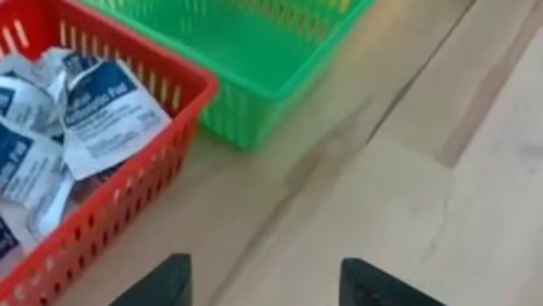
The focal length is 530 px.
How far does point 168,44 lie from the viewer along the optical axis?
0.746ft

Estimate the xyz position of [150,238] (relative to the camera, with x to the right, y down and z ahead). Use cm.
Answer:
(-5.5, 3.9, 23.3)

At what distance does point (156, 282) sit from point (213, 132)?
0.187 meters

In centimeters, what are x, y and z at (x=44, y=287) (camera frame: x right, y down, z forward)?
(-8.4, 5.0, 18.5)

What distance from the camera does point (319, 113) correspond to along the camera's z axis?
0.295m

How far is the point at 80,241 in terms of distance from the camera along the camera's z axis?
0.622 feet

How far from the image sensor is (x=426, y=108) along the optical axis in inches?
12.09

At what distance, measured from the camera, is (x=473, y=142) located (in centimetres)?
29.5

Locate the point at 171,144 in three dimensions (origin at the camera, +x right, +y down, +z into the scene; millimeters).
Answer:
(-42, -4, 219)

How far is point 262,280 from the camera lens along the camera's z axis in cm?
22.7

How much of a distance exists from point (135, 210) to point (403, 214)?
12.8cm

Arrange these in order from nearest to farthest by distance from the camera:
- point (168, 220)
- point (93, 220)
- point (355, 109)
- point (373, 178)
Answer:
point (93, 220)
point (168, 220)
point (373, 178)
point (355, 109)

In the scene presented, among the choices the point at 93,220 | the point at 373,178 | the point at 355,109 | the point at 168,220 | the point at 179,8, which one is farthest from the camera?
the point at 179,8

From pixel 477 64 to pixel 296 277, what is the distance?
0.622 ft

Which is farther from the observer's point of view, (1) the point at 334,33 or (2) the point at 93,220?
(1) the point at 334,33

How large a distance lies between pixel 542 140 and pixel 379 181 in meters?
0.101

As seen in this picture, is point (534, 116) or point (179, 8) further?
point (179, 8)

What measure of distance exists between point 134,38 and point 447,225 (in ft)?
0.557

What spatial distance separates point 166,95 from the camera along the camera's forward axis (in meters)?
0.235

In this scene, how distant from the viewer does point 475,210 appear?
266 millimetres

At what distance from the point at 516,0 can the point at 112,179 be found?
32.1 centimetres

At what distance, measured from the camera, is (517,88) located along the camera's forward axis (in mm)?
327

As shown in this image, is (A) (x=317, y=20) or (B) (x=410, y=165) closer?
(B) (x=410, y=165)
